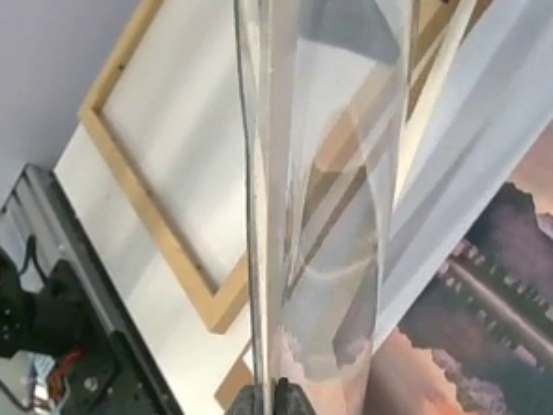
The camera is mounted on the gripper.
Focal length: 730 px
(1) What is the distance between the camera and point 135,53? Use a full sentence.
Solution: Judging by eye, point 135,53 is 34.8 inches from the camera.
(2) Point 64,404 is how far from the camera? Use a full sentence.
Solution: From where the picture was taken, point 64,404 is about 29.9 inches away.
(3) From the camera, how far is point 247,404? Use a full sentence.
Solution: In camera coordinates, point 247,404 has a depth of 5.0 inches.
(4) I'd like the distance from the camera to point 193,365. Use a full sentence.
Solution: The scene depth at point 193,365 is 25.2 inches.
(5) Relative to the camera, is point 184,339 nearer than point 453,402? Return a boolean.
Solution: False
